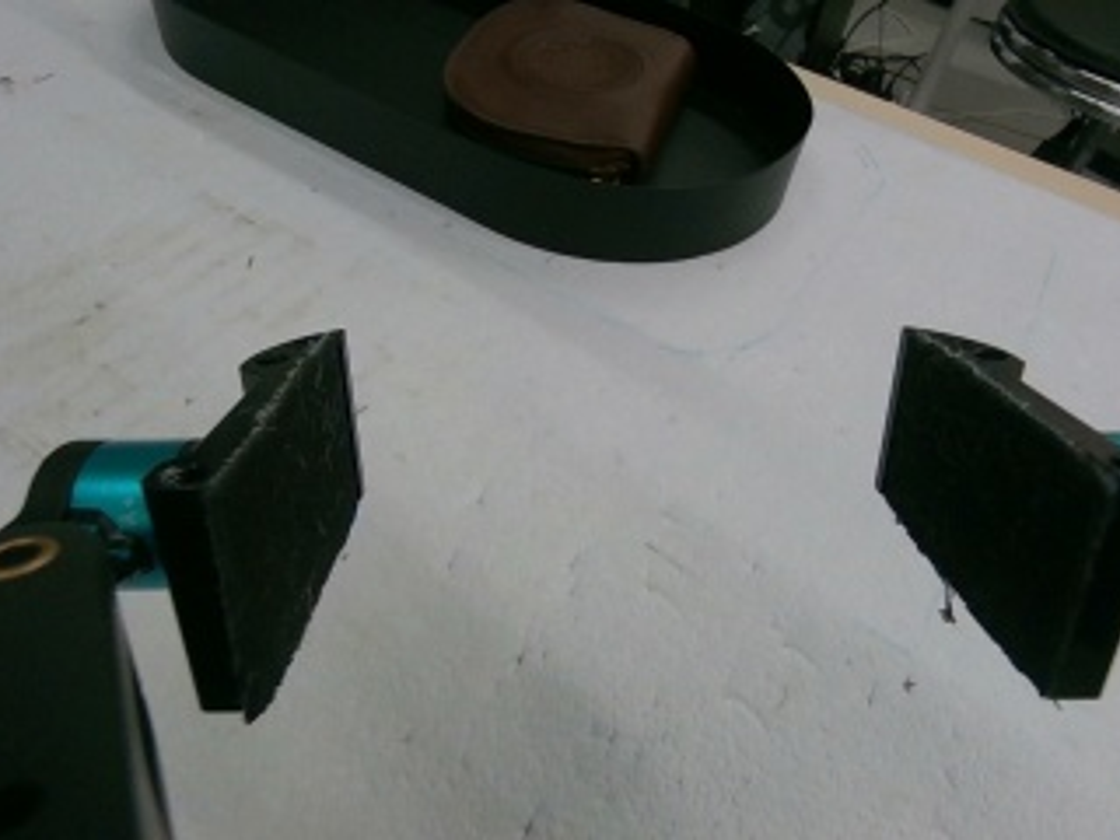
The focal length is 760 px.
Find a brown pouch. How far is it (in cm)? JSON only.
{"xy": [568, 78], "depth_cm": 28.1}
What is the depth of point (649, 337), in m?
0.24
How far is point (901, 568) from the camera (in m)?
0.19
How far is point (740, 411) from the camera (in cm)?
21.9
